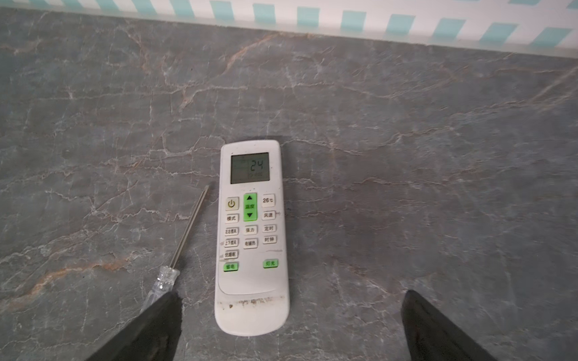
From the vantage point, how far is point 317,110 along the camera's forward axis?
0.240 metres

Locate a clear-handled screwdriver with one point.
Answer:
(184, 241)

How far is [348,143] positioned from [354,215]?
67mm

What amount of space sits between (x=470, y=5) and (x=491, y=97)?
111mm

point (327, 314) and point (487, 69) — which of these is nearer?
point (327, 314)

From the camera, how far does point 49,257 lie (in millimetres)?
201

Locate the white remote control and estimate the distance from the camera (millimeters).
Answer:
(252, 237), 184 millimeters

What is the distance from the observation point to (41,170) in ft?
0.756

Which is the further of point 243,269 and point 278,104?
point 278,104

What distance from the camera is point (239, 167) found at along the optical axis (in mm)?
205

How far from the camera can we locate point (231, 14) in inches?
12.50

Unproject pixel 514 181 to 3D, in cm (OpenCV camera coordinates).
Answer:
(20.7, 0.1, 20.5)

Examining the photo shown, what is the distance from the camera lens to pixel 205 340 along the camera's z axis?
17.7 centimetres

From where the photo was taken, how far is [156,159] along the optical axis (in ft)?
0.751

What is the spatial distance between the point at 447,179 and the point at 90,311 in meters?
0.325

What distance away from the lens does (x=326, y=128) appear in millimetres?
232

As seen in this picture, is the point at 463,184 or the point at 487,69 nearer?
the point at 463,184

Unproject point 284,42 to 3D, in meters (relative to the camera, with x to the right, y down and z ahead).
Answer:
(-0.006, -0.157, 0.273)

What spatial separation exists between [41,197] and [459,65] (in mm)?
452
